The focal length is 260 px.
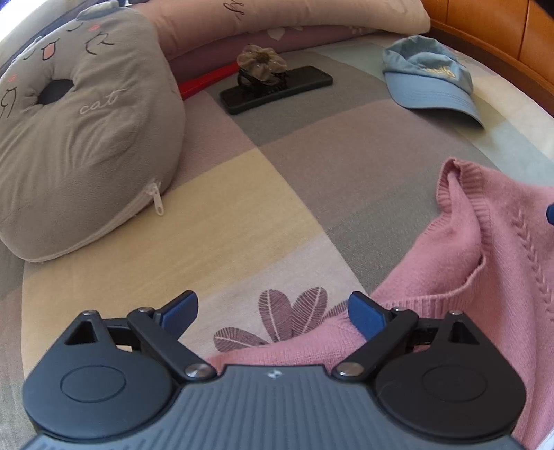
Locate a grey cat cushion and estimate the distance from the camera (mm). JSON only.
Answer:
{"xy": [80, 145], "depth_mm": 188}

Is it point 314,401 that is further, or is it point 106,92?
point 106,92

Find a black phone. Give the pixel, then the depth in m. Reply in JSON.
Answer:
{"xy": [279, 91], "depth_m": 0.314}

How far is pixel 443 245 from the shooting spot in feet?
0.480

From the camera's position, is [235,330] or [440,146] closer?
[235,330]

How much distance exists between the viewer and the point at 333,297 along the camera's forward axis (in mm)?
171

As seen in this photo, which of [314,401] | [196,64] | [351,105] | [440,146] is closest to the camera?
[314,401]

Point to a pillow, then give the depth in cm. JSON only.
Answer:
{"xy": [294, 17], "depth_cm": 35.7}

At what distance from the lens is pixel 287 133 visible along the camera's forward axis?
10.71 inches

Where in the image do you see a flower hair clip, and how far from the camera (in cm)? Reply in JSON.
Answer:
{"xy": [260, 62], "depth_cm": 29.4}

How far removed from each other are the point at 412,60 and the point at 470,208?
0.314m

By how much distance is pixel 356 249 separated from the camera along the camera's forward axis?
18.7 centimetres

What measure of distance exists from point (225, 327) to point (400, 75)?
1.319 feet

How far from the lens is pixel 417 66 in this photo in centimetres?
28.1

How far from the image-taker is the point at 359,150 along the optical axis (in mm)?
245

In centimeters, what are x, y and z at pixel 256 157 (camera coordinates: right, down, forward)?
(-1.9, -7.8, 25.6)

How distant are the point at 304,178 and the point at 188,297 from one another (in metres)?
0.153

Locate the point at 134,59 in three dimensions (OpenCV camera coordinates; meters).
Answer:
(-0.153, -0.192, 0.205)

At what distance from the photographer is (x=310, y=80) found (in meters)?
0.326

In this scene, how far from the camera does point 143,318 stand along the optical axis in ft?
0.281

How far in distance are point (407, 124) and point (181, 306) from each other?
304 mm
